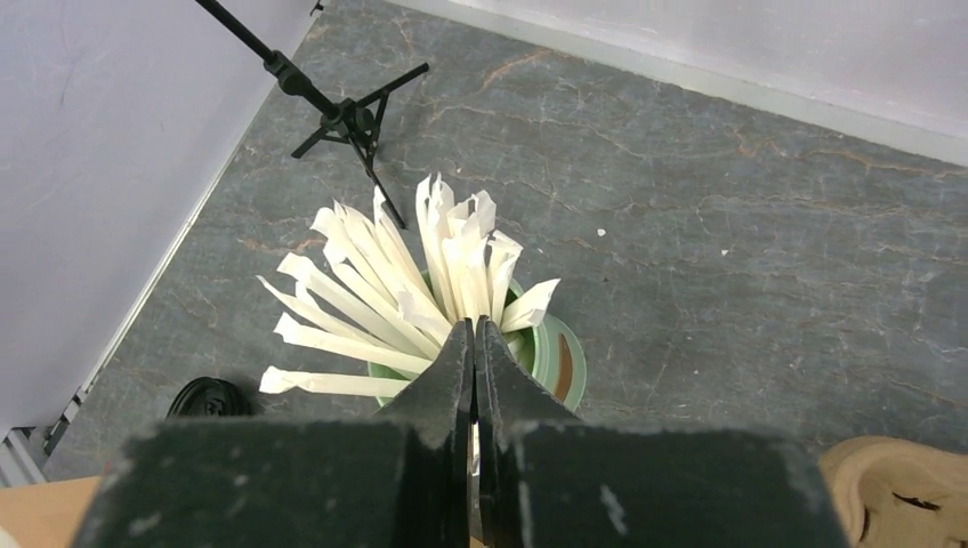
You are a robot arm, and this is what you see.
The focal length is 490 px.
Operator: How long is a straight line from the fingertips to the white stick at (x=321, y=383) in mm?
Robot: Approx. 145 mm
